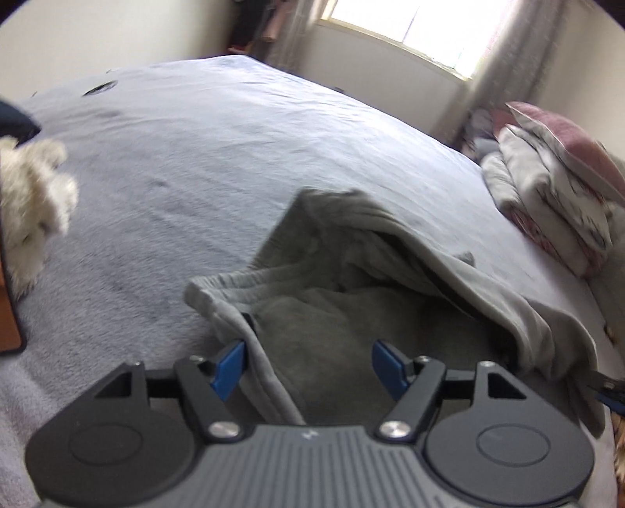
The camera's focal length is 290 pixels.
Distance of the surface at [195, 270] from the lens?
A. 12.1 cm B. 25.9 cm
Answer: B
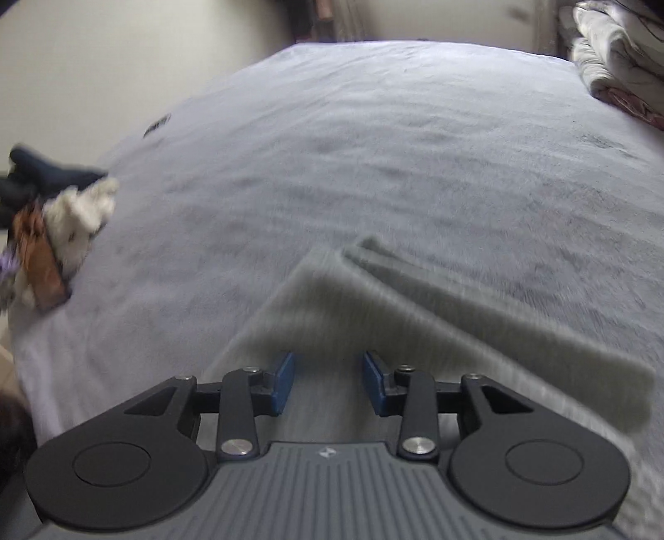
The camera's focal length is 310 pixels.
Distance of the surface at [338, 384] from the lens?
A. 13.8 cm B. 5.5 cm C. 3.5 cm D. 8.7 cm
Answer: A
